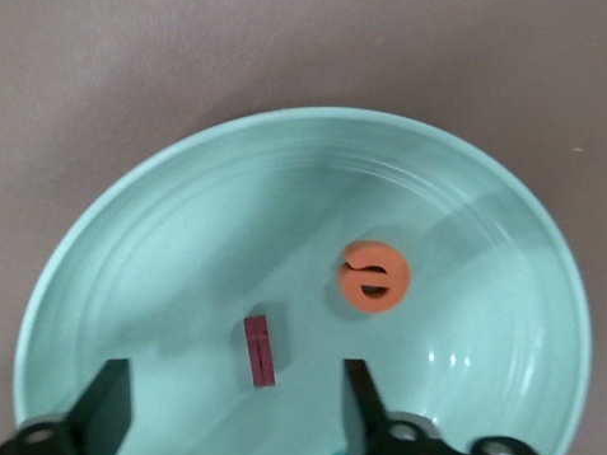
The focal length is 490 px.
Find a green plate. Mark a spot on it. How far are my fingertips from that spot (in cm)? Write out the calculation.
Where the fingertips would meet: pixel (236, 379), depth ~ 16.4 cm
Green plate: pixel (174, 226), depth ~ 16.7 cm
Forward = object depth - fingertip depth = 16.7 - 16.4 = 0.3 cm
Right of the fingertips ~ -2.1 cm
Down from the fingertips ~ -5.1 cm
Distance = sqrt(forward**2 + right**2 + down**2) = sqrt(0.3**2 + (-2.1)**2 + (-5.1)**2) = 5.5 cm
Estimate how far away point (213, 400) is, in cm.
18.7
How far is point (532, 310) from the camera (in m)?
0.176
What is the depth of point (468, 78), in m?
0.176
